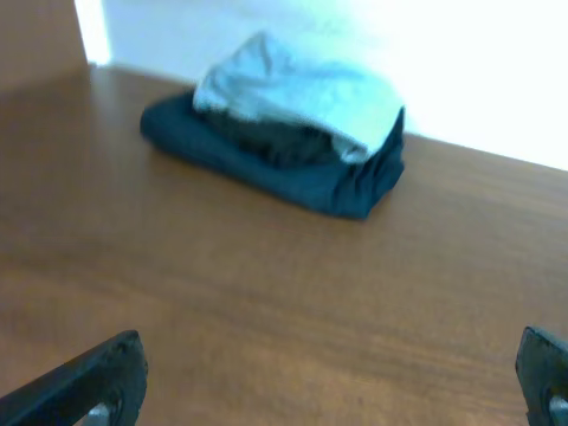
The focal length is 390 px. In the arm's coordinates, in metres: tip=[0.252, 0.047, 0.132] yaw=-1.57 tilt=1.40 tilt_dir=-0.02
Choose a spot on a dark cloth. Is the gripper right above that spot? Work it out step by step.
Dark cloth: pixel (290, 146)
Spot straight below the gripper: below the picture
Gap right in the picture ≈ -0.032 m
Gap up in the picture ≈ 0.299 m
Picture right, in the arm's axes = (cos(yaw), sin(yaw)) = (cos(-1.57), sin(-1.57)) = (0.001, -1.000)
Picture up, in the arm's axes = (-sin(yaw), cos(yaw)) = (1.000, 0.001)
Move = gap right * picture right + gap up * picture up = -0.032 * (0.001, -1.000) + 0.299 * (1.000, 0.001) = (0.299, 0.032) m
Goal = tip + move = (0.252, 0.047) + (0.299, 0.032) = (0.551, 0.079) m
Length of the move = sqrt(0.299^2 + 0.032^2) = 0.301 m
Lined up (within 0.02 m)? 0.301 >= 0.02, so no
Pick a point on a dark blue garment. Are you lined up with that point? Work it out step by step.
Dark blue garment: pixel (337, 188)
Spot straight below the gripper: below the picture
Gap right in the picture ≈ 0.020 m
Gap up in the picture ≈ 0.267 m
Picture right, in the arm's axes = (cos(yaw), sin(yaw)) = (cos(-1.57), sin(-1.57)) = (0.001, -1.000)
Picture up, in the arm's axes = (-sin(yaw), cos(yaw)) = (1.000, 0.001)
Move = gap right * picture right + gap up * picture up = 0.020 * (0.001, -1.000) + 0.267 * (1.000, 0.001) = (0.267, -0.020) m
Goal = tip + move = (0.252, 0.047) + (0.267, -0.020) = (0.519, 0.027) m
Length of the move = sqrt(0.267^2 + (-0.020)^2) = 0.268 m
Lined up (within 0.02 m)? 0.268 >= 0.02, so no
